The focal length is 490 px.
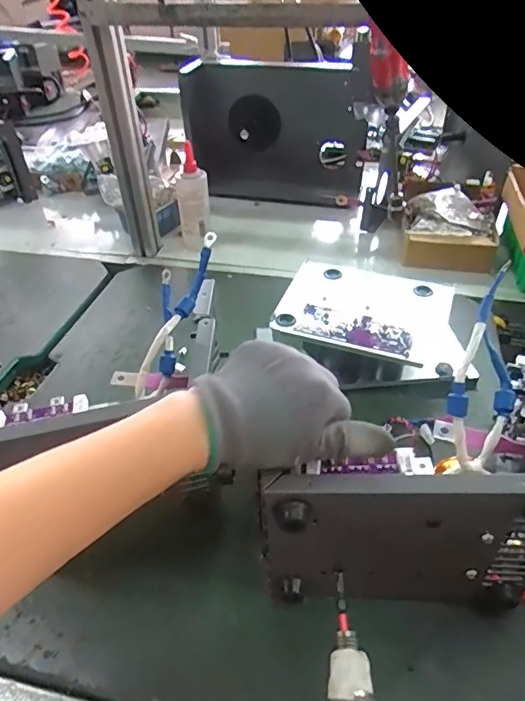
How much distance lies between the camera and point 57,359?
0.674 metres

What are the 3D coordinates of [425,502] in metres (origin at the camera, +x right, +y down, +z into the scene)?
(0.109, 0.101, 0.329)

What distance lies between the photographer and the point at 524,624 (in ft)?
1.296

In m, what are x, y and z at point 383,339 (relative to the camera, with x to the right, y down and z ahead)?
(0.141, -0.013, 0.574)

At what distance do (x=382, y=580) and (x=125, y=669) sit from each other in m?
0.214

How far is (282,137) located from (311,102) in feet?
0.278

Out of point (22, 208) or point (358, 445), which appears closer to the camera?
point (358, 445)

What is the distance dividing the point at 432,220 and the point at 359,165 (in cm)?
25.5

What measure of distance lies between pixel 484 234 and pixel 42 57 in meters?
1.528

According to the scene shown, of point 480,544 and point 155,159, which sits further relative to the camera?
point 155,159

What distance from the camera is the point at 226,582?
0.426m

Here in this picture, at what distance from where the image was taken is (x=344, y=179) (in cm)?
102.8

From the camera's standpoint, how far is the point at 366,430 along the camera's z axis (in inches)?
13.31

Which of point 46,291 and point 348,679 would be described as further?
point 46,291

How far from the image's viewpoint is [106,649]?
39.5cm

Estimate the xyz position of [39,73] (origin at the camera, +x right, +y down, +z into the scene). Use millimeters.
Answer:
(-719, -894, 1590)

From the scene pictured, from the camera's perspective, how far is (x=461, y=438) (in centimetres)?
37.2

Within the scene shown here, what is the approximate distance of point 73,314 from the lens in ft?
2.436

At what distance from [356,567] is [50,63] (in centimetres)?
189.3

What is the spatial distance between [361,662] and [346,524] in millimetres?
85

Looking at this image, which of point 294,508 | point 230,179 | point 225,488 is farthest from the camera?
point 230,179

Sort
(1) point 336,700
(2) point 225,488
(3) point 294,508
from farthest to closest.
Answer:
(2) point 225,488 → (3) point 294,508 → (1) point 336,700

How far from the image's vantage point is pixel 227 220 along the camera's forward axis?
966mm
